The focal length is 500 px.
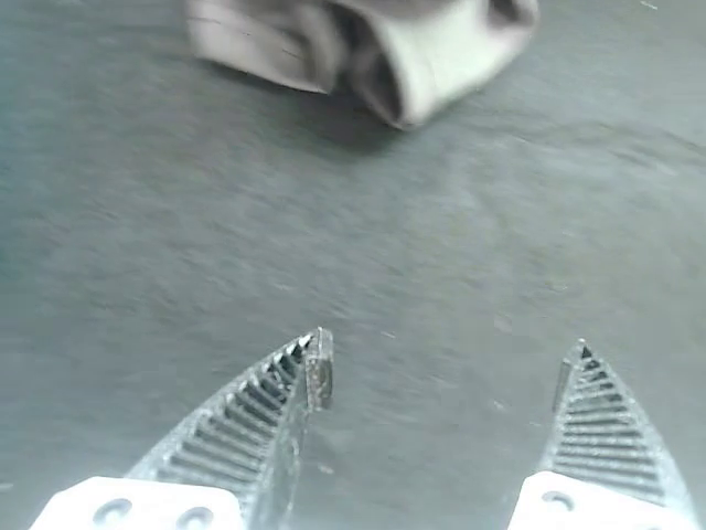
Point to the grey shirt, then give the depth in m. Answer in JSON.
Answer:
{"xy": [363, 45], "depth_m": 0.180}

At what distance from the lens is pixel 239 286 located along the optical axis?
15.5 centimetres

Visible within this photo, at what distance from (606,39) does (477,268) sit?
0.418ft

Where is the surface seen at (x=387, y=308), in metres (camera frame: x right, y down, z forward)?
(0.013, 0.016, 0.165)

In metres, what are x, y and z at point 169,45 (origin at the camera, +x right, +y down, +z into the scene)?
(-0.059, -0.071, 0.167)

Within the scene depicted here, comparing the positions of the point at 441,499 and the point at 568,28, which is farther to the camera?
the point at 568,28

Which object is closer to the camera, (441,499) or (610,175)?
(441,499)

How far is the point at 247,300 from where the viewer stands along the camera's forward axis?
155mm

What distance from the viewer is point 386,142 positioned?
0.18 metres

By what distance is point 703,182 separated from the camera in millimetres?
213

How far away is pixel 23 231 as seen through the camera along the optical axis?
14.3 centimetres

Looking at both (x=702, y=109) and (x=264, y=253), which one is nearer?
(x=264, y=253)

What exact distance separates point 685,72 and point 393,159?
0.15 m

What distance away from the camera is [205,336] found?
0.15 m

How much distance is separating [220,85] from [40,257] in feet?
0.25

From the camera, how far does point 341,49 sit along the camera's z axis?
180mm

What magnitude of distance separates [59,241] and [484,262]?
13.6cm

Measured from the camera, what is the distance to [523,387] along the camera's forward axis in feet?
0.56
